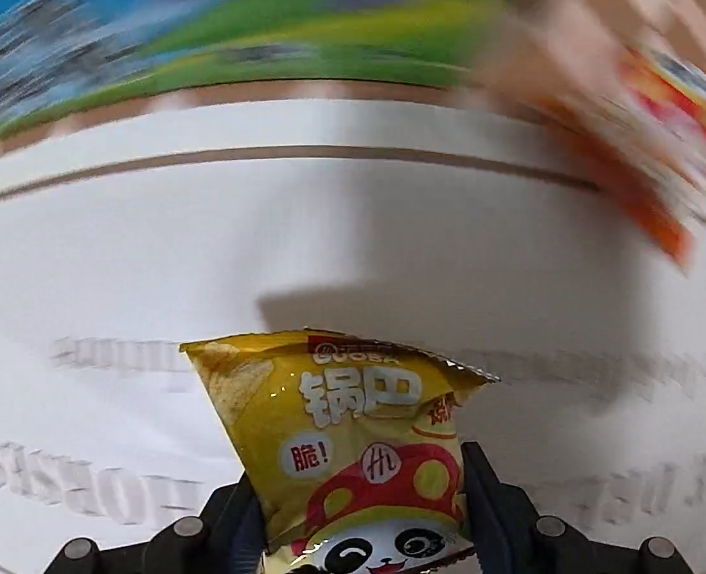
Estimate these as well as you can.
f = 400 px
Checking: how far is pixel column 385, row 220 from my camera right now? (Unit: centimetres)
about 15.5 cm
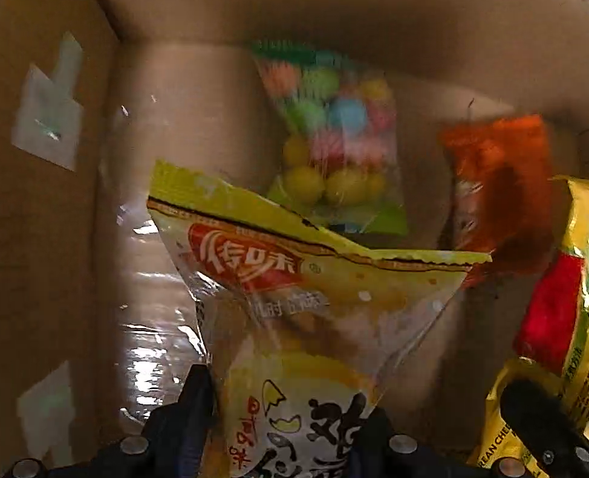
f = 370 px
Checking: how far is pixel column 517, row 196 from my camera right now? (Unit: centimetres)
about 15.8 cm
